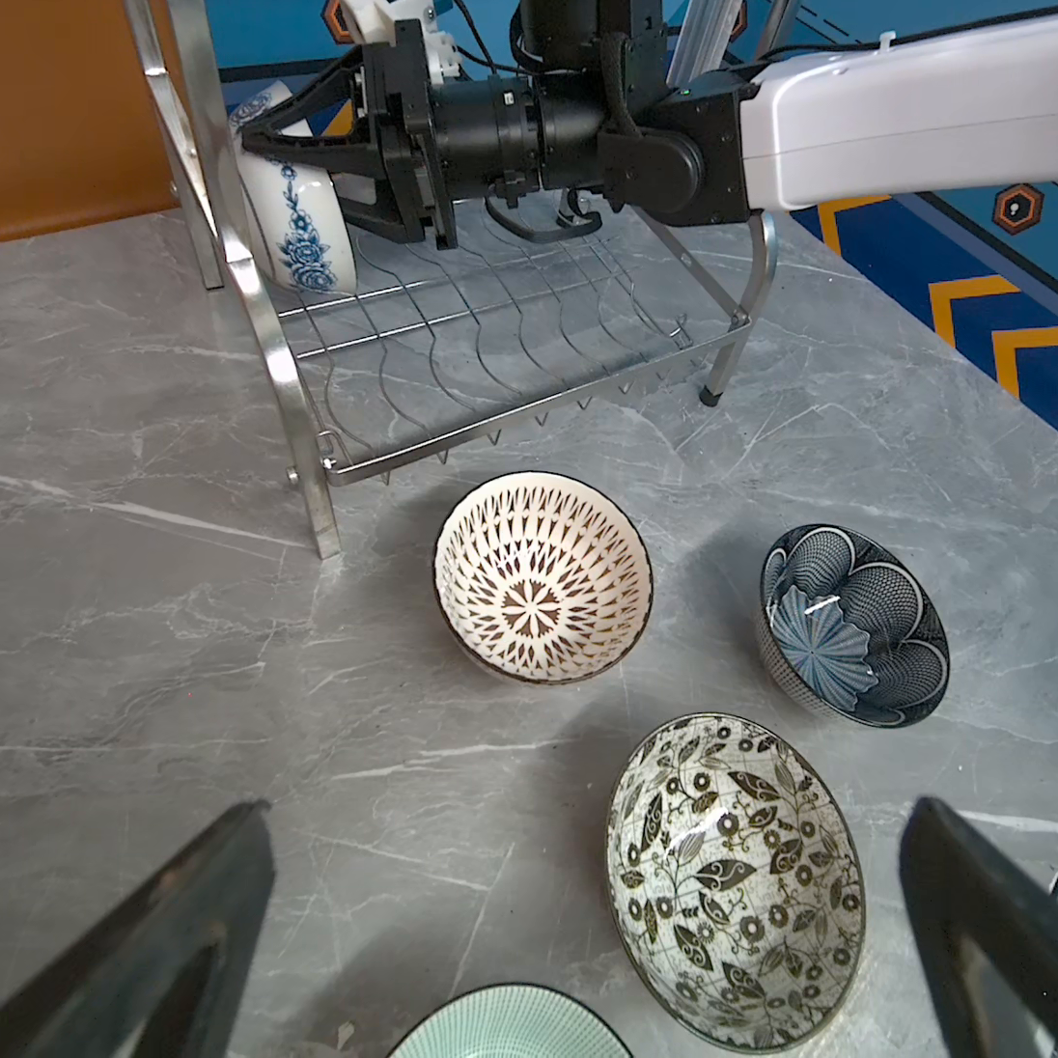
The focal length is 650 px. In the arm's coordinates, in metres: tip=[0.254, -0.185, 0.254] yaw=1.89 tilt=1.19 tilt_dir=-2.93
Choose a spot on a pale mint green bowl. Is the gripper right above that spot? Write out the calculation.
Pale mint green bowl: at (505, 1019)
Where the gripper would land: (453, 980)
Error right in the image ≈ 0.017 m
Error up in the image ≈ -0.013 m
Image right, in the arm's axes = (cos(yaw), sin(yaw)) = (cos(1.89), sin(1.89)) = (-0.314, 0.949)
Image up, in the arm's axes = (-sin(yaw), cos(yaw)) = (-0.949, -0.314)
Move = error right * image right + error up * image up = 0.017 * (-0.314, 0.949) + (-0.013) * (-0.949, -0.314) = (0.007, 0.020) m
Target = tip + move = (0.254, -0.185) + (0.007, 0.020) = (0.261, -0.165) m
Length of the move = sqrt(0.007^2 + 0.020^2) = 0.021 m
Lined up (within 0.02 m)? 0.021 >= 0.02, so no
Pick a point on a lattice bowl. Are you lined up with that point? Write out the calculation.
Lattice bowl: at (543, 561)
Where the gripper would land: (453, 980)
Error right in the image ≈ 0.026 m
Error up in the image ≈ 0.185 m
Image right, in the arm's axes = (cos(yaw), sin(yaw)) = (cos(1.89), sin(1.89)) = (-0.314, 0.949)
Image up, in the arm's axes = (-sin(yaw), cos(yaw)) = (-0.949, -0.314)
Move = error right * image right + error up * image up = 0.026 * (-0.314, 0.949) + 0.185 * (-0.949, -0.314) = (-0.184, -0.033) m
Target = tip + move = (0.254, -0.185) + (-0.184, -0.033) = (0.070, -0.218) m
Length of the move = sqrt((-0.184)^2 + (-0.033)^2) = 0.187 m
Lined up (within 0.02 m)? 0.187 >= 0.02, so no
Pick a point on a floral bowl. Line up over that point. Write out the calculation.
Floral bowl: at (730, 850)
Where the gripper would land: (453, 980)
Error right in the image ≈ 0.128 m
Error up in the image ≈ 0.049 m
Image right, in the arm's axes = (cos(yaw), sin(yaw)) = (cos(1.89), sin(1.89)) = (-0.314, 0.949)
Image up, in the arm's axes = (-sin(yaw), cos(yaw)) = (-0.949, -0.314)
Move = error right * image right + error up * image up = 0.128 * (-0.314, 0.949) + 0.049 * (-0.949, -0.314) = (-0.087, 0.106) m
Target = tip + move = (0.254, -0.185) + (-0.087, 0.106) = (0.167, -0.079) m
Length of the move = sqrt((-0.087)^2 + 0.106^2) = 0.137 m
Already lined up (within 0.02 m)? 0.137 >= 0.02, so no
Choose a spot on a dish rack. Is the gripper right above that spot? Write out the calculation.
Dish rack: at (472, 336)
Where the gripper would land: (453, 980)
Error right in the image ≈ -0.036 m, after correcting for the viewing angle (in raw pixels, the point is right of the landing spot)
Error up in the image ≈ 0.374 m
Image right, in the arm's axes = (cos(yaw), sin(yaw)) = (cos(1.89), sin(1.89)) = (-0.314, 0.949)
Image up, in the arm's axes = (-sin(yaw), cos(yaw)) = (-0.949, -0.314)
Move = error right * image right + error up * image up = -0.036 * (-0.314, 0.949) + 0.374 * (-0.949, -0.314) = (-0.344, -0.152) m
Target = tip + move = (0.254, -0.185) + (-0.344, -0.152) = (-0.090, -0.337) m
Length of the move = sqrt((-0.344)^2 + (-0.152)^2) = 0.376 m
Lined up (within 0.02 m)? 0.376 >= 0.02, so no
